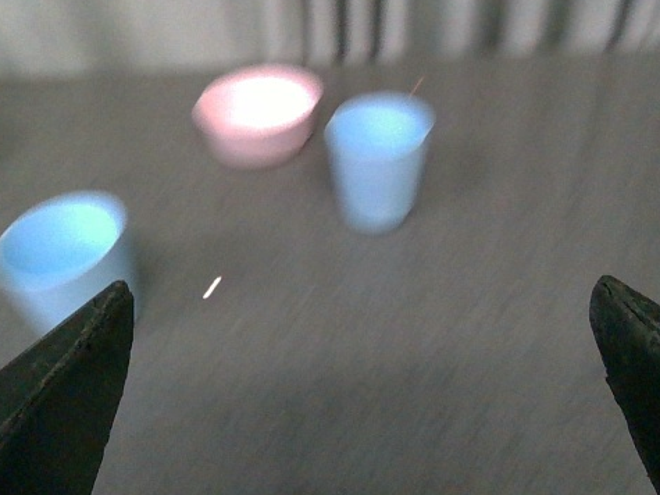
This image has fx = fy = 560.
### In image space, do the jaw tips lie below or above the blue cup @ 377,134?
below

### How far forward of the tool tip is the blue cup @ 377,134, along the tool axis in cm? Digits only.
33.9

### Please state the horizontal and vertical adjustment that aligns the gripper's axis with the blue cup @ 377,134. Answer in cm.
right by 4.3 / down by 13.6

